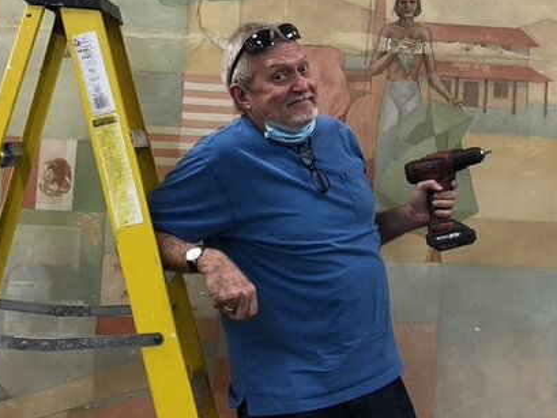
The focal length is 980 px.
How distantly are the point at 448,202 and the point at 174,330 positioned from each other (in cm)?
71

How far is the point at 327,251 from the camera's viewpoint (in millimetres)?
2275

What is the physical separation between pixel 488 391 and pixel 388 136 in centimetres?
77

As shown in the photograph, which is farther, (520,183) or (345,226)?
(520,183)

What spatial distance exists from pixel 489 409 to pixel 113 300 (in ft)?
3.56

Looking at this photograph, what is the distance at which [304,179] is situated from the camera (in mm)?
2283

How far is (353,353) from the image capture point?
229cm

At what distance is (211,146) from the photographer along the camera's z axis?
7.47 feet

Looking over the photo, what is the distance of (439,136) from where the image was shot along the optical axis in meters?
2.74

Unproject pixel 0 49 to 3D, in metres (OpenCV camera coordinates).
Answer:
(-0.74, -0.43, 2.75)

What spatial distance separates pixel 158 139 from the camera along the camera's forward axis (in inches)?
108

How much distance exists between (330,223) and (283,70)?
1.22ft

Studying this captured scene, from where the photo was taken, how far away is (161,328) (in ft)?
7.19

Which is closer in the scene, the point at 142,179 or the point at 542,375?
the point at 142,179

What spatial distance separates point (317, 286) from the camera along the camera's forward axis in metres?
2.27

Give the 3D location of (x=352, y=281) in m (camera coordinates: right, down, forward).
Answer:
(0.17, 0.16, 2.28)

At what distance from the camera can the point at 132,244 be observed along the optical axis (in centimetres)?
220

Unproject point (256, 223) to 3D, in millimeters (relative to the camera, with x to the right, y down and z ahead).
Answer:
(-46, 32, 2272)

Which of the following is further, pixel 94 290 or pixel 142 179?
pixel 94 290

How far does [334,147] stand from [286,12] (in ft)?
1.79

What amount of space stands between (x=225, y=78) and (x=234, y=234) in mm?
374
